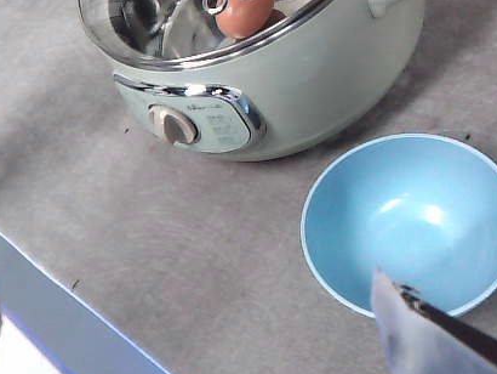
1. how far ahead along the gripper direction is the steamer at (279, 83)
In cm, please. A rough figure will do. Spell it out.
Twenty-three centimetres
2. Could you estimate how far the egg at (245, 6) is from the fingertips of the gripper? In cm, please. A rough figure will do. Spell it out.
Thirty-four centimetres
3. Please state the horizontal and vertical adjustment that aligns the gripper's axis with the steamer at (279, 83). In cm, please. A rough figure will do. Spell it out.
Six centimetres right and one centimetre up
